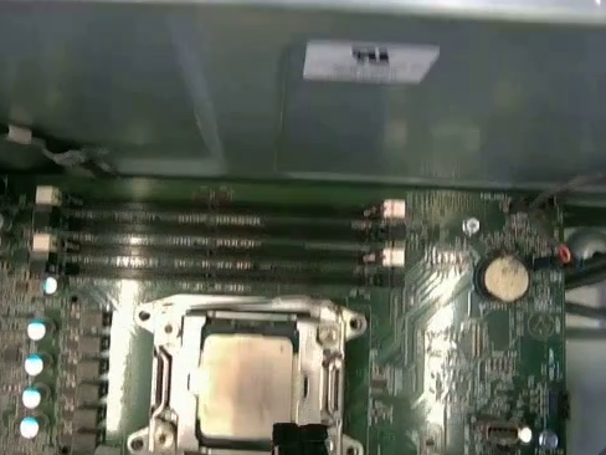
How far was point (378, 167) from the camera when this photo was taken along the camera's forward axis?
0.687 feet

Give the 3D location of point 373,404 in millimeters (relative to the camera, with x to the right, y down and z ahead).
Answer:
(31, 78, 216)

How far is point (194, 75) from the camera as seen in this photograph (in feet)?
0.419

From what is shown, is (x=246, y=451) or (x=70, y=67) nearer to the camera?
(x=70, y=67)

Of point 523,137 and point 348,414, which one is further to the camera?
point 348,414

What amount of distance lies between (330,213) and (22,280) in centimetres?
14.1

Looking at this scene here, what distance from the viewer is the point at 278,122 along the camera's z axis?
0.526 feet

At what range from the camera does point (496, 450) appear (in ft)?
0.714

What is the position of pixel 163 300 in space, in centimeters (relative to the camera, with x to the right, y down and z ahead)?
(-6.2, 3.2, 21.4)

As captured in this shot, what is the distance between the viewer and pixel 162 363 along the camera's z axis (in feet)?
0.675

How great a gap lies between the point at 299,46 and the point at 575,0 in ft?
0.175

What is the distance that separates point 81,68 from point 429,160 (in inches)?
5.09

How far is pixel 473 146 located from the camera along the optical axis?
17.8 cm

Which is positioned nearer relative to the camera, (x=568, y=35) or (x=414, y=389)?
(x=568, y=35)

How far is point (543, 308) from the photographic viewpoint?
229mm

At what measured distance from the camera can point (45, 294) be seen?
0.209 m

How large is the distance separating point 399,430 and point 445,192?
11.0cm

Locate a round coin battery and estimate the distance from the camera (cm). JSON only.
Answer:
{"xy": [503, 276], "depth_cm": 22.4}
